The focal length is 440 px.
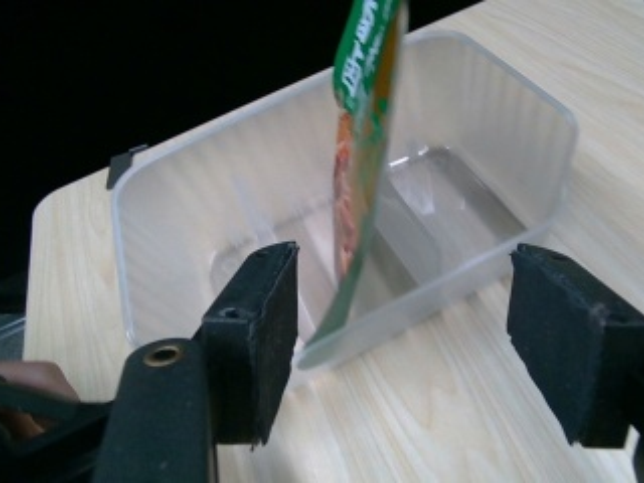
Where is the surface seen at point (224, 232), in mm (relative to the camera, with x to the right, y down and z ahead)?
(-70, -7, 326)

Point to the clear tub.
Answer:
[540,182]

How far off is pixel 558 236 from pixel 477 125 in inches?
3.63

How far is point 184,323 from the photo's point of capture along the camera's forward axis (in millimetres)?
269

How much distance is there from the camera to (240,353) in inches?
2.76

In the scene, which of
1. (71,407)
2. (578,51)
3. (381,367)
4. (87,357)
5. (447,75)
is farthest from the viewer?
(578,51)

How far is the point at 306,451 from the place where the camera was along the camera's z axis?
24.1 centimetres

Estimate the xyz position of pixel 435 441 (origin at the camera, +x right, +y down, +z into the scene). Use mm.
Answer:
(60, 105, 224)

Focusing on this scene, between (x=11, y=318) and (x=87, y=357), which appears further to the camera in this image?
(x=11, y=318)

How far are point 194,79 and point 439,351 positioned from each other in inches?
31.28

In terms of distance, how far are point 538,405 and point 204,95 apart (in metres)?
0.857

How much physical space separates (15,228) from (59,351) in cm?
82.6

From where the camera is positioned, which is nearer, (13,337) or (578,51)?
(578,51)

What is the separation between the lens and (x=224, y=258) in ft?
1.086

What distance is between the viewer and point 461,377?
0.239m

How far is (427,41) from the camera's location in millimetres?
282

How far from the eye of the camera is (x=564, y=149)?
221 mm

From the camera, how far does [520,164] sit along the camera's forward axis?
26.5 cm
